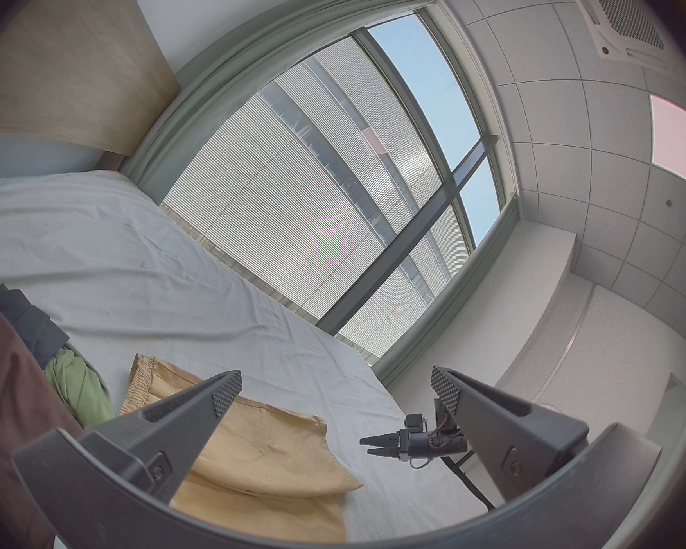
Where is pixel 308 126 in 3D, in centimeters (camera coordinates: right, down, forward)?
(-19.2, -87.0, 101.0)

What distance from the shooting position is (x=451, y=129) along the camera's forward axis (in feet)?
4.908

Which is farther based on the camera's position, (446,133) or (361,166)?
(446,133)

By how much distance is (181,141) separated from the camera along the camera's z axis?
62.9cm

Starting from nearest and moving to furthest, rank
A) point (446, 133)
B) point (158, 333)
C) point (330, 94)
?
point (158, 333)
point (330, 94)
point (446, 133)

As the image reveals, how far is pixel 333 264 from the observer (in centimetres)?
143.8

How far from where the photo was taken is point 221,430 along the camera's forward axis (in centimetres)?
25.8

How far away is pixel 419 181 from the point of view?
1543mm

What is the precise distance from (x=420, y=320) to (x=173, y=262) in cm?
192.5

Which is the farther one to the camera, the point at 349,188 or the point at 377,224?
the point at 377,224

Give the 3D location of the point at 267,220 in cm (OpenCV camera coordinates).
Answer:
(-43.5, -31.3, 110.1)

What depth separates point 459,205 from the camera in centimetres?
173.1

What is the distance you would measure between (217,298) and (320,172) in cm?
92.9

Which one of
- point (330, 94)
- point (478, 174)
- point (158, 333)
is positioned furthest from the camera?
point (478, 174)

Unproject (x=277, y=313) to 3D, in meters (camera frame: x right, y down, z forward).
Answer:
(-0.336, 0.199, 1.005)

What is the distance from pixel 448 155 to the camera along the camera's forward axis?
159.1 centimetres

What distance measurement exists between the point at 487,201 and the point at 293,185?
2.246 metres

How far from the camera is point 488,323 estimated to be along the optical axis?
180.8 cm

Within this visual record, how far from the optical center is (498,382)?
1464 millimetres

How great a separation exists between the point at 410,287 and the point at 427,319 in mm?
391

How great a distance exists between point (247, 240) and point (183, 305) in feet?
2.328

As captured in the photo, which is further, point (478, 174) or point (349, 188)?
point (478, 174)

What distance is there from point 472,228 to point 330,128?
5.988 feet
